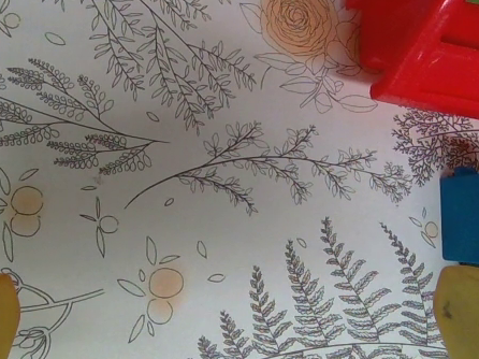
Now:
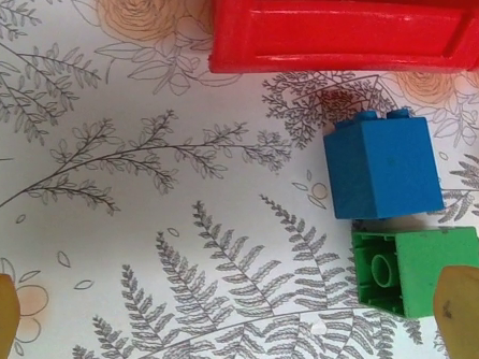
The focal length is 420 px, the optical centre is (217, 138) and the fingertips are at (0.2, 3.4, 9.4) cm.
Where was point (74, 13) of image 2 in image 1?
[240, 17]
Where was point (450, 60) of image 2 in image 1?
out of view
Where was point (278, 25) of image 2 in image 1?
[449, 67]
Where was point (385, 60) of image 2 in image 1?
out of view
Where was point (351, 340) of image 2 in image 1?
out of view
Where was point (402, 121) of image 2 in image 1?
out of view
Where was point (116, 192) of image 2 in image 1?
[256, 194]
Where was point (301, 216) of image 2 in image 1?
[413, 250]
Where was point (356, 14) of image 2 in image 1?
out of view
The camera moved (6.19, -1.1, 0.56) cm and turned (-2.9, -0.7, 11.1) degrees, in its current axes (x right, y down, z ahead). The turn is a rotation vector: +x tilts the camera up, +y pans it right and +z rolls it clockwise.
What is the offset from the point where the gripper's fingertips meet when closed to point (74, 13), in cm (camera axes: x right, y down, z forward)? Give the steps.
Same point in image 1: (240, 17)
Lens distortion: small
With the camera's turn undone = (240, 17) rotated by (2.9, 0.7, -11.1) degrees = (219, -9)
Disparity in x = 219 - 74 = 145 px
Pixels from centre = 219 - 217 = 2 px
Depth = (focal length · move right - pixels from centre · move ahead) / disparity = (420 · 6.19 - 2 · 0.56) / 145 = (2599.8 - 1.12) / 145 = 2598.68 / 145 = 17.9 cm
Right of the camera = (x - centre x) · depth / focal length = (74 - 217) · 17.9 / 420 = -6.1 cm
Down from the camera = (y - centre y) · depth / focal length = (13 - 138) · 17.9 / 420 = -5.3 cm
From the fingertips = (right, down, depth) - fingertips = (-6.1, -5.3, 17.9) - (0.2, 3.4, 9.4) = (-6.3, -8.7, 8.5) cm
Between the fingers? no
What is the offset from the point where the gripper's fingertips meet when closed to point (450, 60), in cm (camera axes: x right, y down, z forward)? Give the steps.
Same point in image 1: out of view, so can't triangulate
Depth ≈ 18.0 cm
Right of the camera = (x - centre x) · depth / focal length = (450 - 217) · 18.0 / 420 = 10.0 cm
Down from the camera = (y - centre y) · depth / focal length = (60 - 138) · 18.0 / 420 = -3.3 cm
From the fingertips = (right, down, depth) - fingertips = (10.0, -3.3, 18.0) - (0.2, 3.4, 9.4) = (9.8, -6.7, 8.6) cm
Between the fingers? no
